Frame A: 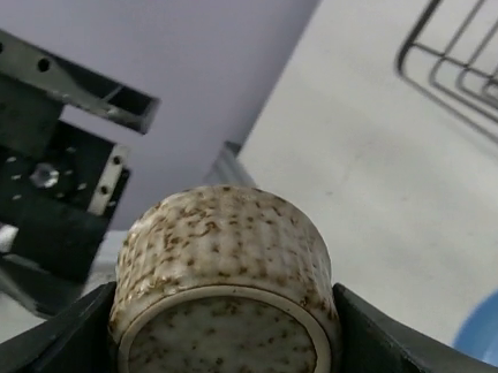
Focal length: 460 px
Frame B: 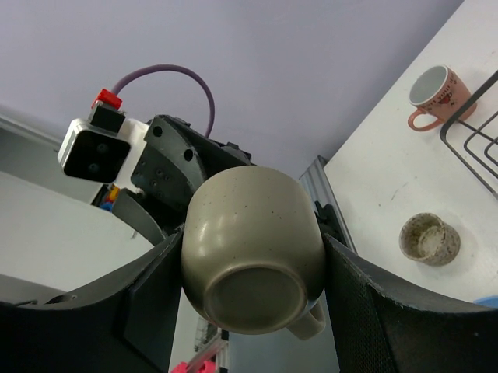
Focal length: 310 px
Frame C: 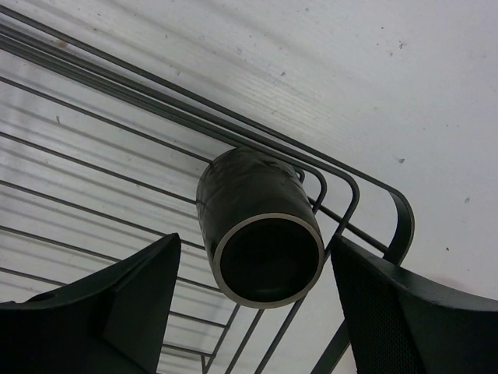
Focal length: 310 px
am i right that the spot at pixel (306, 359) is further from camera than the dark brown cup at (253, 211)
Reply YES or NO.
YES
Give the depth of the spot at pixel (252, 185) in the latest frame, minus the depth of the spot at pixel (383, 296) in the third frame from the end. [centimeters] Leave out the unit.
-34.2
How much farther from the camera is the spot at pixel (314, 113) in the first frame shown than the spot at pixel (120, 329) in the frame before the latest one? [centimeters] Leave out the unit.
59.5
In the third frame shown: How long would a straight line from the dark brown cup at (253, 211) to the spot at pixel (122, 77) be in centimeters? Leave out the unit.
13.3
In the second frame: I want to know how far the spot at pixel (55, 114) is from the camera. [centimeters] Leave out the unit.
75.7
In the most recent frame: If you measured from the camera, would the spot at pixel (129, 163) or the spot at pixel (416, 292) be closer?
spot at pixel (416, 292)
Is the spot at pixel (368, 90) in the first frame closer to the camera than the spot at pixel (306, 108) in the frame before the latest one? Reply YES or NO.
YES
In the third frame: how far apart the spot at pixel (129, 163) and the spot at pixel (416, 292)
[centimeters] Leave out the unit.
19.0
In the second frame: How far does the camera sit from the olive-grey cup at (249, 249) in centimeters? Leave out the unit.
10.8
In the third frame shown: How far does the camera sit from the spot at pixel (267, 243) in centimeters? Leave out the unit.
13.1
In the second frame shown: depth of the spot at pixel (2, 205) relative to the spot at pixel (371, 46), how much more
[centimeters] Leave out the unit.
158.9
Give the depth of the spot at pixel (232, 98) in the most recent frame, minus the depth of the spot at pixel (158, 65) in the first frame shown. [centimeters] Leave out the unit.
-52.9
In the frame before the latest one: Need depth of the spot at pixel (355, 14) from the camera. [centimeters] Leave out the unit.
65.1
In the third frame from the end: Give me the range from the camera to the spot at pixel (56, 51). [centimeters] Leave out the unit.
66.9
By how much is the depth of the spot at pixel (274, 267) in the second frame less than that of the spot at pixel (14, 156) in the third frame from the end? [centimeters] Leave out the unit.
15.0
